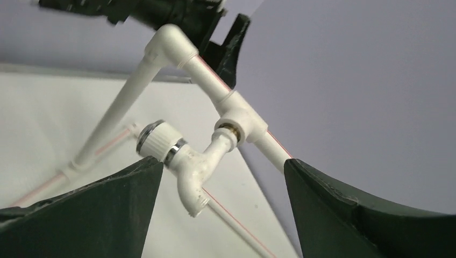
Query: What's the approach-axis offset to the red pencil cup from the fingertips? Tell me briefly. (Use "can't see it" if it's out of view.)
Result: can't see it
